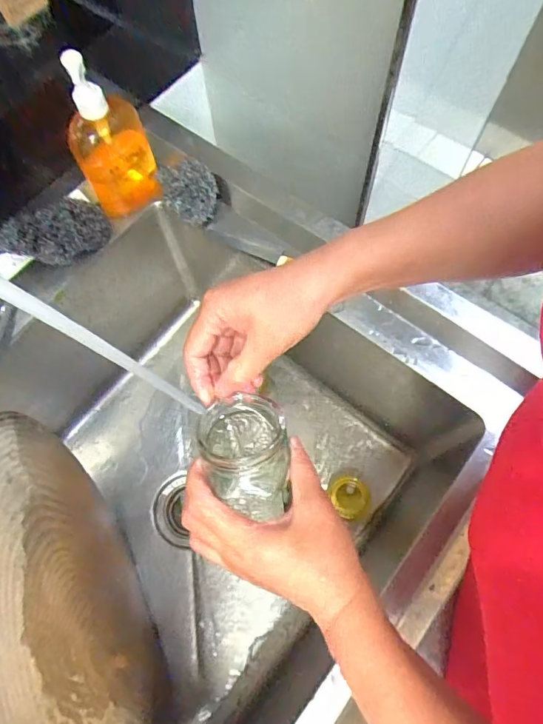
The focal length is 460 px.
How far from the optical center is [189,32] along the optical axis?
2.120ft

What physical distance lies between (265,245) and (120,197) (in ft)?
0.651

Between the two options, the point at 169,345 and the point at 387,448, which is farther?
the point at 169,345

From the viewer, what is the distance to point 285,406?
31.03 inches

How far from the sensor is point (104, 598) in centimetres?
58.3

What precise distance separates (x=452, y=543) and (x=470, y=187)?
12.93 inches

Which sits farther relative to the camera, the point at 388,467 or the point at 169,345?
the point at 169,345

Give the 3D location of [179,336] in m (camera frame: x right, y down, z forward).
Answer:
(-0.169, -0.047, 0.837)

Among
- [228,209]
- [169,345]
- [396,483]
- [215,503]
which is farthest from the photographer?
[169,345]

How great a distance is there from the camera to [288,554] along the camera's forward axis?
0.301 m

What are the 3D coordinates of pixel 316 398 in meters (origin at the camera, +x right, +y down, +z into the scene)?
(0.077, 0.063, 0.788)

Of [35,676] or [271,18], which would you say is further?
[271,18]

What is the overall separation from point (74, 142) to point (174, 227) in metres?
0.161

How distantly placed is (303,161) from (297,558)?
2.551 feet

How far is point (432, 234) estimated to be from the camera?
11.77 inches

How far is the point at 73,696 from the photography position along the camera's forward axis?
414mm

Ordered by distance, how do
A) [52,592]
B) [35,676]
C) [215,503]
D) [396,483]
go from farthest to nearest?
1. [396,483]
2. [52,592]
3. [35,676]
4. [215,503]

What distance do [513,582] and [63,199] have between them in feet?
1.914

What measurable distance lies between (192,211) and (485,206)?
0.390 meters

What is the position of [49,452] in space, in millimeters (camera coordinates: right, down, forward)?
(-278, 114, 574)

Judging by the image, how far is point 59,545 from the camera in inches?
20.00

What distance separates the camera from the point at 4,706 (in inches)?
12.47

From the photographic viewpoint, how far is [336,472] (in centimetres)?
74.4
